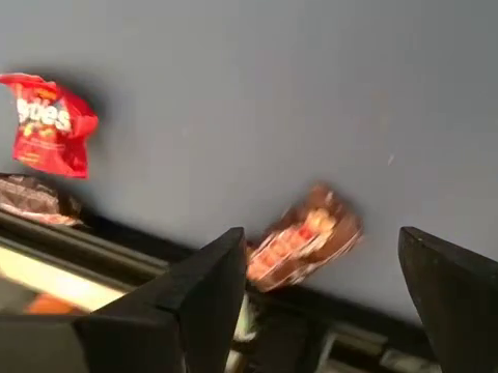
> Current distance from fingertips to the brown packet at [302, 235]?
78 mm
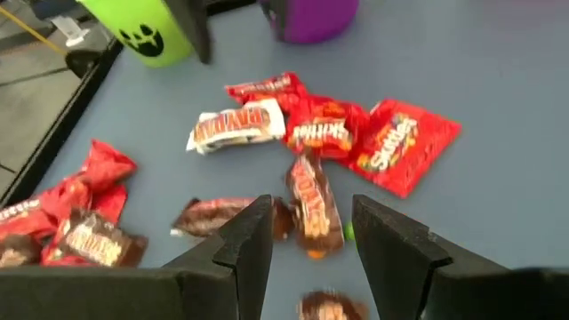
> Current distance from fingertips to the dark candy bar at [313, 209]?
86 mm
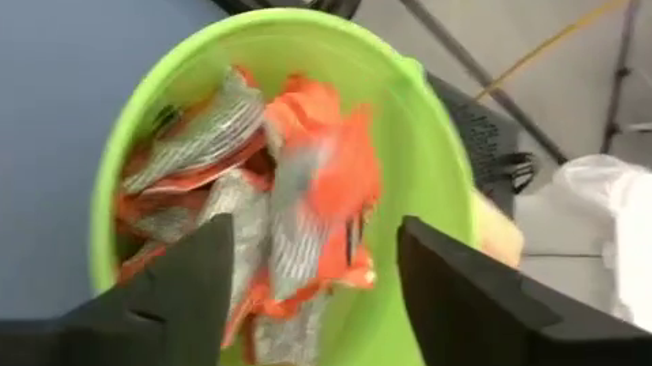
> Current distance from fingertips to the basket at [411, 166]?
98 mm
